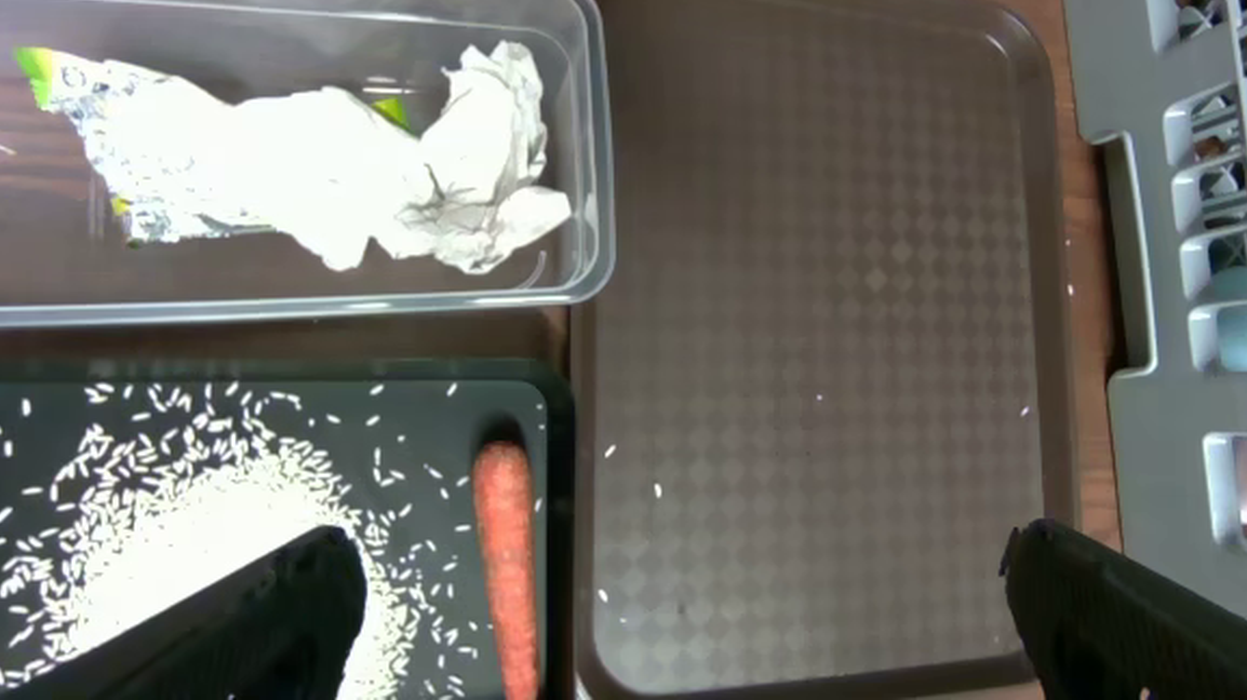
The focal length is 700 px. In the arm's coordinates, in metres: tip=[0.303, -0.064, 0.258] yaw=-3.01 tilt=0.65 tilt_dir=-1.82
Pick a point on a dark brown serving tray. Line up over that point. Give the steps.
Dark brown serving tray: pixel (824, 312)
Going straight down, the gripper lands at: (528, 453)
Offset right in the image ~ 0.165 m
Offset up in the image ~ 0.077 m
Image right, in the arm's axes = (cos(yaw), sin(yaw)) = (cos(-3.01), sin(-3.01)) = (-0.991, -0.131)
Image up, in the arm's axes = (-sin(yaw), cos(yaw)) = (0.131, -0.991)
Move = offset right * image right + offset up * image up = 0.165 * (-0.991, -0.131) + 0.077 * (0.131, -0.991) = (-0.153, -0.098) m
Goal = tip + move = (0.303, -0.064) + (-0.153, -0.098) = (0.150, -0.162) m
Distance to move = sqrt((-0.153)**2 + (-0.098)**2) = 0.182 m
Lined up already (within 0.02 m)? 0.182 >= 0.02, so no
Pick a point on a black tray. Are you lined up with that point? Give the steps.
Black tray: pixel (416, 409)
Going straight down, the gripper lands at: (528, 453)
Offset right in the image ~ -0.053 m
Offset up in the image ~ 0.019 m
Image right, in the arm's axes = (cos(yaw), sin(yaw)) = (cos(-3.01), sin(-3.01)) = (-0.991, -0.131)
Image up, in the arm's axes = (-sin(yaw), cos(yaw)) = (0.131, -0.991)
Move = offset right * image right + offset up * image up = -0.053 * (-0.991, -0.131) + 0.019 * (0.131, -0.991) = (0.055, -0.012) m
Goal = tip + move = (0.303, -0.064) + (0.055, -0.012) = (0.358, -0.076) m
Distance to move = sqrt(0.055**2 + (-0.012)**2) = 0.056 m
Lined up (within 0.02 m)? 0.056 >= 0.02, so no
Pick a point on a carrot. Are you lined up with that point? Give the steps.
Carrot: pixel (502, 549)
Going straight down, the gripper lands at: (528, 453)
Offset right in the image ~ -0.011 m
Offset up in the image ~ -0.044 m
Image right, in the arm's axes = (cos(yaw), sin(yaw)) = (cos(-3.01), sin(-3.01)) = (-0.991, -0.131)
Image up, in the arm's axes = (-sin(yaw), cos(yaw)) = (0.131, -0.991)
Move = offset right * image right + offset up * image up = -0.011 * (-0.991, -0.131) + (-0.044) * (0.131, -0.991) = (0.005, 0.045) m
Goal = tip + move = (0.303, -0.064) + (0.005, 0.045) = (0.308, -0.019) m
Distance to move = sqrt(0.005**2 + 0.045**2) = 0.045 m
Lined up (within 0.02 m)? 0.045 >= 0.02, so no
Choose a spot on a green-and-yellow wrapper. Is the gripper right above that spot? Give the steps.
Green-and-yellow wrapper: pixel (72, 83)
Going straight down, the gripper lands at: (528, 453)
Offset right in the image ~ -0.183 m
Offset up in the image ~ 0.142 m
Image right, in the arm's axes = (cos(yaw), sin(yaw)) = (cos(-3.01), sin(-3.01)) = (-0.991, -0.131)
Image up, in the arm's axes = (-sin(yaw), cos(yaw)) = (0.131, -0.991)
Move = offset right * image right + offset up * image up = -0.183 * (-0.991, -0.131) + 0.142 * (0.131, -0.991) = (0.200, -0.117) m
Goal = tip + move = (0.303, -0.064) + (0.200, -0.117) = (0.503, -0.181) m
Distance to move = sqrt(0.200**2 + (-0.117)**2) = 0.232 m
Lined up (within 0.02 m)? 0.232 >= 0.02, so no
